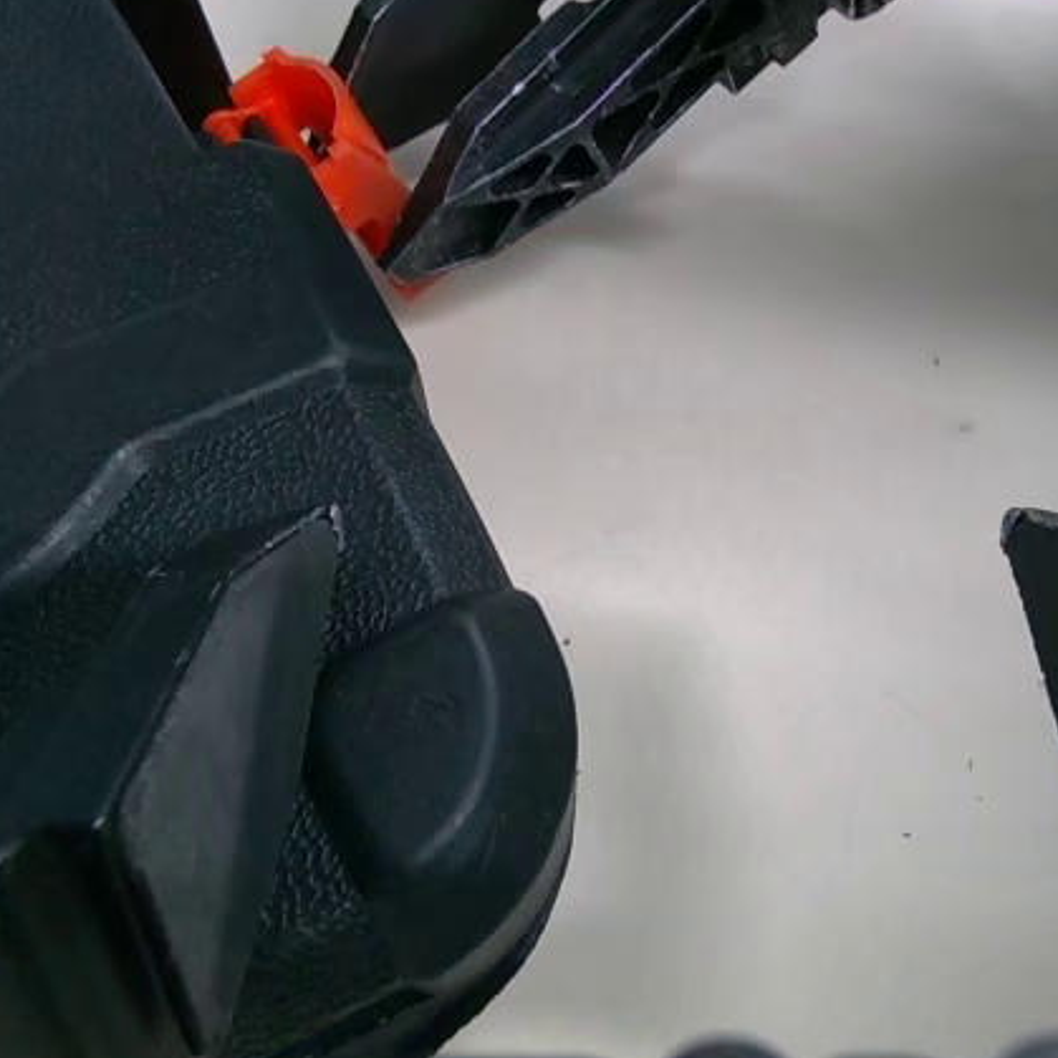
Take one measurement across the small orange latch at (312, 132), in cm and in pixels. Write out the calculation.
Real size ~ 3.1 cm
Opposite edges: (241, 80), (405, 201)
Size in the image = sqrt((405 - 241)**2 + (201 - 80)**2) = 204 px
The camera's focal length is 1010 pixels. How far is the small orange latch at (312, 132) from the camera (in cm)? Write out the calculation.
Distance from the camera = focal length * real size / size in the image = 1010 * 3.1 / 204 = 15.3 cm
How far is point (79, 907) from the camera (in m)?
0.060
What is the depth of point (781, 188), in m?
0.200
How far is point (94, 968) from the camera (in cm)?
6.1
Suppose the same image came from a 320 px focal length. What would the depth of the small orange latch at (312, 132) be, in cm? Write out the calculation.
Distance from the camera = focal length * real size / size in the image = 320 * 3.1 / 204 = 4.9 cm
